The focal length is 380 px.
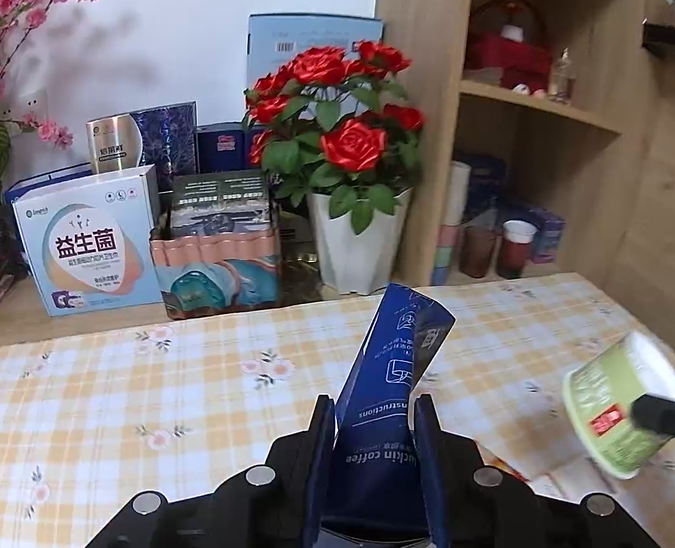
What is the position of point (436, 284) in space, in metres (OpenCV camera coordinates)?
(0.186, 0.019, 0.699)

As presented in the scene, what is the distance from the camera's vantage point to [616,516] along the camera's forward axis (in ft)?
0.169

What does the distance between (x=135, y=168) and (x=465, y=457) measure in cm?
64.4

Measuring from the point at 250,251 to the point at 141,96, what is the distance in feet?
1.637

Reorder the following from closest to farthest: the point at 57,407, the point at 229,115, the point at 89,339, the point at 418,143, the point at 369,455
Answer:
the point at 369,455, the point at 57,407, the point at 89,339, the point at 418,143, the point at 229,115

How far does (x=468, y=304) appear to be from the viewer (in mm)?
609

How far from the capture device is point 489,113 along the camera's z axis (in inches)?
33.79

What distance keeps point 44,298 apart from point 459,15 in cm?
83.8

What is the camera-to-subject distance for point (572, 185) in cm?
74.3

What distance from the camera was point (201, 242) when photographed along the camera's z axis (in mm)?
529

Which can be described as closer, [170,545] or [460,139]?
[170,545]

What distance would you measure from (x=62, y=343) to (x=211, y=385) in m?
0.289

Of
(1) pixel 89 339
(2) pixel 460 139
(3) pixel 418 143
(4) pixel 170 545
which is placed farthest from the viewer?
(2) pixel 460 139

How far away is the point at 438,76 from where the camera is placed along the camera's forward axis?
506 millimetres

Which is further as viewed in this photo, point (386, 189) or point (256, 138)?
point (256, 138)

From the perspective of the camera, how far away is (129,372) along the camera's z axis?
44.3 cm

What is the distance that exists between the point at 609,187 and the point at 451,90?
0.441 meters

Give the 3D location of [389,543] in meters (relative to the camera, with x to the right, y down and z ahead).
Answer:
(0.013, 0.073, 0.084)

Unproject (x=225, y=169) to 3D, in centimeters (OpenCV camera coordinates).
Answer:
(-22.5, -21.1, 72.3)

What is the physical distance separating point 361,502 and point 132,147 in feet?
2.306

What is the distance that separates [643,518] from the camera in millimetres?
245

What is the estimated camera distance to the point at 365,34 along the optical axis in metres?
0.665

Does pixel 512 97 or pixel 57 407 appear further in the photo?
pixel 512 97
